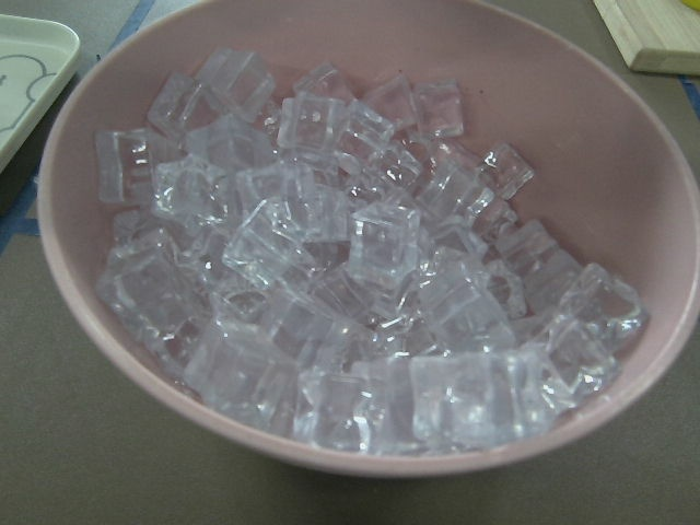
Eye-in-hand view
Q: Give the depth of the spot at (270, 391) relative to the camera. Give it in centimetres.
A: approx. 13.6 cm
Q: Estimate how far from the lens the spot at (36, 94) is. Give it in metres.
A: approx. 0.300 m
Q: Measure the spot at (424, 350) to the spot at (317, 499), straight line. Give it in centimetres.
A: approx. 7.1 cm
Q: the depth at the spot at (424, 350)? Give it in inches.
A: approx. 6.7 in
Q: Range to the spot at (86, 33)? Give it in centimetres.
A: approx. 34.2 cm
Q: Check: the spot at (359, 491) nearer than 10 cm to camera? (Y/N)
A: N
